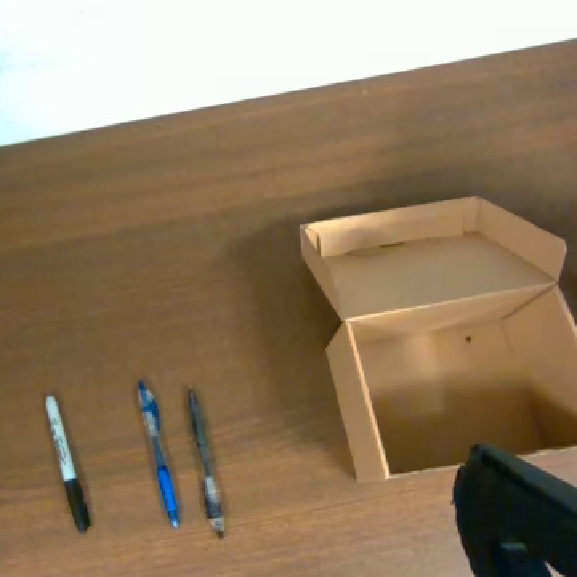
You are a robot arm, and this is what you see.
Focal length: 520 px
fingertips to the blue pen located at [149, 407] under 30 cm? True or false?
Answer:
False
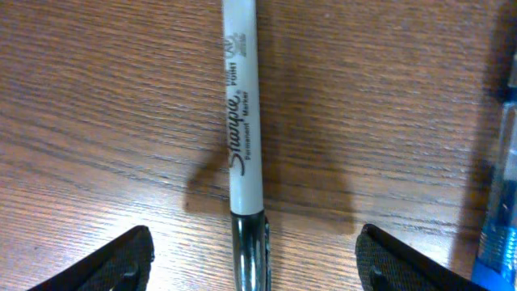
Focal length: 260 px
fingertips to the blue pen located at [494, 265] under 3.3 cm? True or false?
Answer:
False
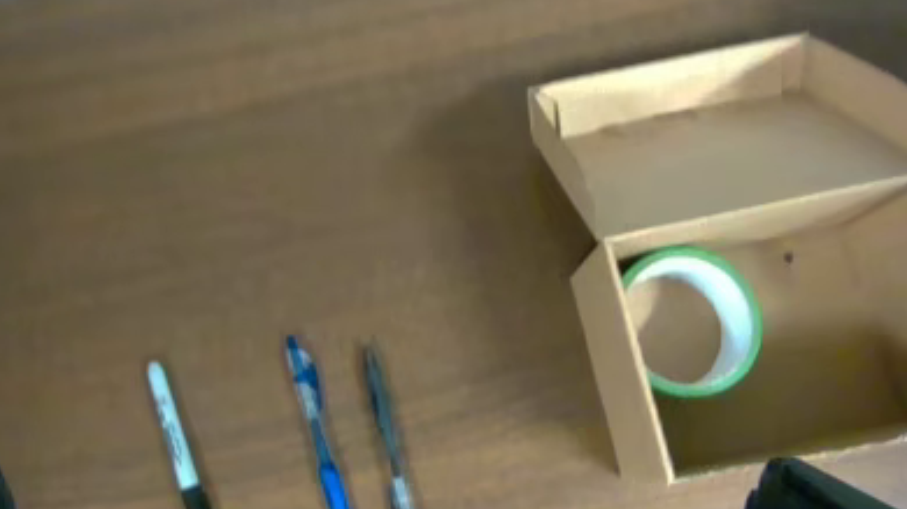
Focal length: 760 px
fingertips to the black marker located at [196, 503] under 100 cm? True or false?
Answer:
True
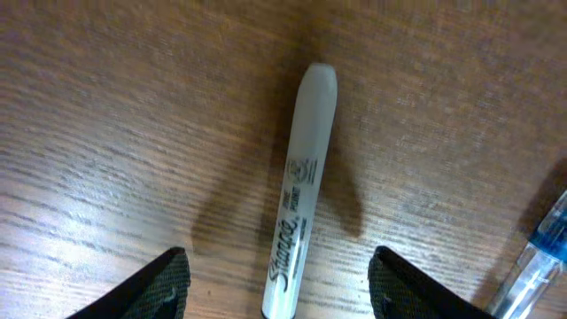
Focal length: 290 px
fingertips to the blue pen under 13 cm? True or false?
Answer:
True
